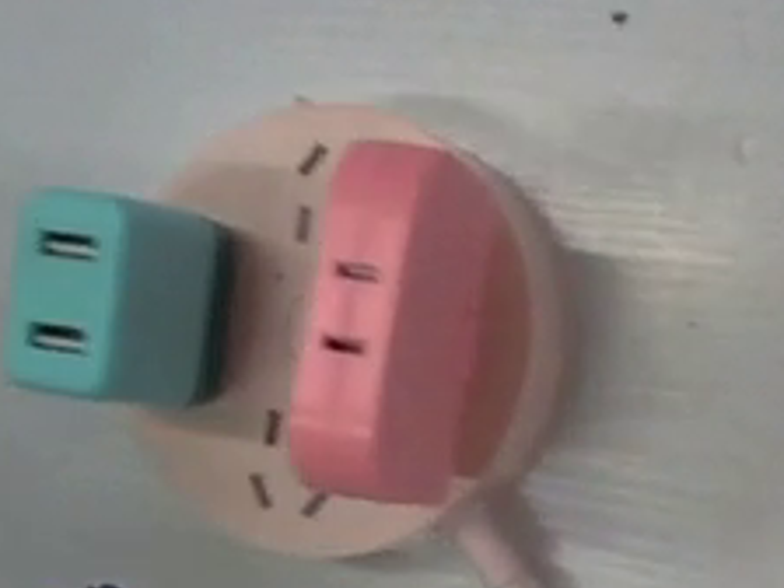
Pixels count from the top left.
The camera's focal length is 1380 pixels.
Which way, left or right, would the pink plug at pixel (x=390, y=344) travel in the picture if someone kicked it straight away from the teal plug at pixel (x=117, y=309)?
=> right
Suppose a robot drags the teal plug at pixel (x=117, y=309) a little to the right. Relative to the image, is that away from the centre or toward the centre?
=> toward the centre
